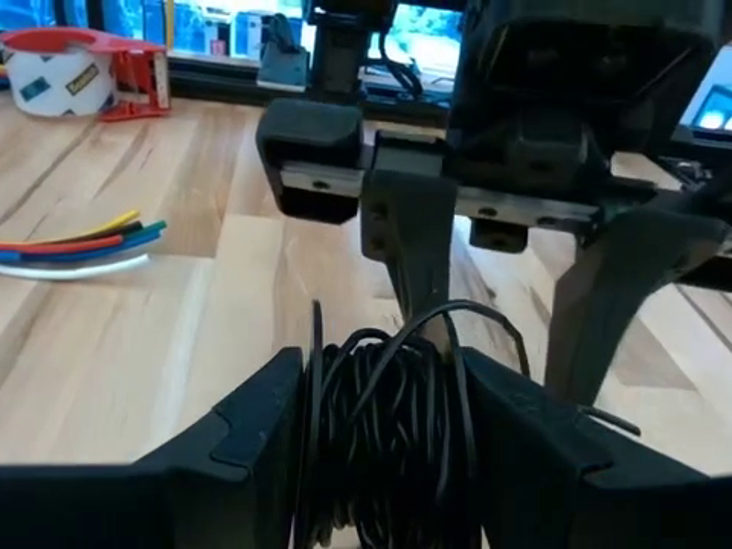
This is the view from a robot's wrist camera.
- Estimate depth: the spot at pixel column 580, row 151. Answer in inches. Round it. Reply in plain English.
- The camera is separated from the spot at pixel column 580, row 151 by 6 inches.
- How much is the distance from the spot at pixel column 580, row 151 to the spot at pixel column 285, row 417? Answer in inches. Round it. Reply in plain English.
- In the real scene, the spot at pixel column 580, row 151 and the spot at pixel column 285, row 417 are separated by 5 inches, point to point.
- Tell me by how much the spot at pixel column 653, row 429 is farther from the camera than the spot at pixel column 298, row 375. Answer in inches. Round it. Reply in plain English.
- Compared with the spot at pixel column 298, row 375, the spot at pixel column 653, row 429 is farther from the lens by 6 inches.
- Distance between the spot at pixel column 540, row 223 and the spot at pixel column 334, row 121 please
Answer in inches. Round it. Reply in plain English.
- The actual distance between the spot at pixel column 540, row 223 and the spot at pixel column 334, row 121 is close to 3 inches.
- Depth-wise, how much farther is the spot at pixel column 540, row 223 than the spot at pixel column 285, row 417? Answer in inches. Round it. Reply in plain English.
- Taking the spot at pixel column 285, row 417 as the reference, the spot at pixel column 540, row 223 is farther away by 4 inches.
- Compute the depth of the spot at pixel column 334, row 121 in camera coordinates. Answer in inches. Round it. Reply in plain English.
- The spot at pixel column 334, row 121 has a depth from the camera of 6 inches.
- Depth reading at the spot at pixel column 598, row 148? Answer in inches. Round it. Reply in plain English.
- The camera sees the spot at pixel column 598, row 148 at a depth of 6 inches.
